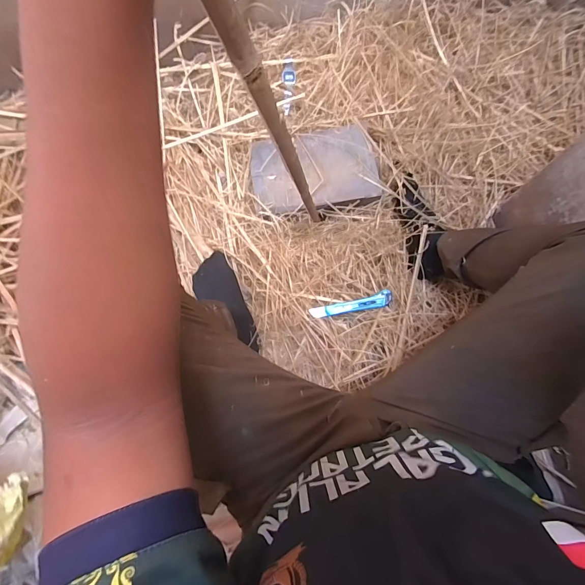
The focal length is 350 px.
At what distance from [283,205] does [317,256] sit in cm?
13.7

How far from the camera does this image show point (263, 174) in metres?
0.79

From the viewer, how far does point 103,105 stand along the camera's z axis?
137 millimetres

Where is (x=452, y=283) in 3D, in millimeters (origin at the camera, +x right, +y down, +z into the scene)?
(380, -22, 836)

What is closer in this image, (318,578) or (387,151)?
(318,578)

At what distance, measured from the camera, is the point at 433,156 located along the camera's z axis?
0.85 m

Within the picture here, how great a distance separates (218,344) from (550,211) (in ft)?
2.19

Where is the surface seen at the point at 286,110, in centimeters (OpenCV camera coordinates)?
(-1.5, -43.9, 85.2)

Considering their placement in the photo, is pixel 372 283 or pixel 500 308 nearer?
pixel 500 308

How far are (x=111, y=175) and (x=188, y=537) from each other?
0.18 meters

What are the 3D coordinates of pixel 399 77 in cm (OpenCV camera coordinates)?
(26.3, -52.9, 86.7)

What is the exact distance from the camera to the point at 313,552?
22.8cm

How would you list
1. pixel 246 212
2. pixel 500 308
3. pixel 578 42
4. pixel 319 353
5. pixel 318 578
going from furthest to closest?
pixel 578 42 > pixel 246 212 > pixel 319 353 > pixel 500 308 > pixel 318 578

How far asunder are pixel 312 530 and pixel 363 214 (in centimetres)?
67.7

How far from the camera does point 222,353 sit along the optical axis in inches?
15.77

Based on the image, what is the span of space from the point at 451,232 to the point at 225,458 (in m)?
0.62

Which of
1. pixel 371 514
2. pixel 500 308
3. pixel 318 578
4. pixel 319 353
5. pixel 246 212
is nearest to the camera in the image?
pixel 318 578

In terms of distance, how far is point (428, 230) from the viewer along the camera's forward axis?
767 mm

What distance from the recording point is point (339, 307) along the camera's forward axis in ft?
2.46

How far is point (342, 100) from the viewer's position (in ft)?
2.75

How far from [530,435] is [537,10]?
1056 millimetres

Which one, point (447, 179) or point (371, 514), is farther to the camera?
point (447, 179)

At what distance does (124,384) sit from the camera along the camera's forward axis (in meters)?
0.19
